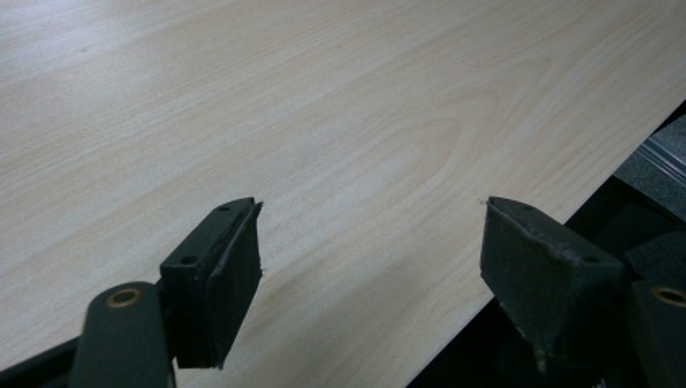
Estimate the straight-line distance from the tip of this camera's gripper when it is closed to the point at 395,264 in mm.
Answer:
27

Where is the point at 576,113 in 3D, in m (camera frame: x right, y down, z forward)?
(0.119, -0.041, 0.178)

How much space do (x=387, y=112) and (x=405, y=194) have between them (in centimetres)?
4.3

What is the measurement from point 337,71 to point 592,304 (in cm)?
14.4

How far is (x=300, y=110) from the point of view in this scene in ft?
0.522

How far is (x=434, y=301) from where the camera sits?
0.126 m

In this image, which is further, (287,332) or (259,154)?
(259,154)

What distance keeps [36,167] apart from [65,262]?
4.3cm

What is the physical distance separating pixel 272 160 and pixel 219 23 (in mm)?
89

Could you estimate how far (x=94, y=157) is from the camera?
0.137 metres

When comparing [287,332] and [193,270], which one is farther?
[287,332]

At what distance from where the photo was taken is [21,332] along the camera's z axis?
0.107 metres

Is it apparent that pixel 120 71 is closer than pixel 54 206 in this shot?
No

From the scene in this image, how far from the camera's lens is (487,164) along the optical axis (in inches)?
6.19

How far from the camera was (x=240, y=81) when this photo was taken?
163mm

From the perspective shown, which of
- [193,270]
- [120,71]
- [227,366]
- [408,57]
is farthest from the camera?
[408,57]

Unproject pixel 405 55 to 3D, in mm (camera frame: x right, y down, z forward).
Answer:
(33, -73, 184)

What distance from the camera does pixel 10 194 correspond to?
12.6cm

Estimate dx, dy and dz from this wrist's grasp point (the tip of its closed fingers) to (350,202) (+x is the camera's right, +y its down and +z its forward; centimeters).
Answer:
(-0.7, -0.4, 2.7)

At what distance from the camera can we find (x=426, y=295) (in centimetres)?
12.6

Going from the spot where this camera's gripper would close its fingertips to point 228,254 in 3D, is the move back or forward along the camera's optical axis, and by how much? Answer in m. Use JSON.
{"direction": "back", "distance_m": 0.041}

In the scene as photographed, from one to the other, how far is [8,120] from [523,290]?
19.3 centimetres

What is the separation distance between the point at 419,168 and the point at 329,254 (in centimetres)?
5.5

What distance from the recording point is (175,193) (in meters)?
0.134

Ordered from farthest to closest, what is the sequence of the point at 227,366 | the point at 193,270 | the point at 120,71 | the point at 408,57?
the point at 408,57
the point at 120,71
the point at 227,366
the point at 193,270

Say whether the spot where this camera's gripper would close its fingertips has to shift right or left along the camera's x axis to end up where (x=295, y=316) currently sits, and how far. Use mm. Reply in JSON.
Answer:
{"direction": "left", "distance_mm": 26}

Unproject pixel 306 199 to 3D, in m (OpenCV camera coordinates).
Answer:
(-0.014, 0.002, 0.139)
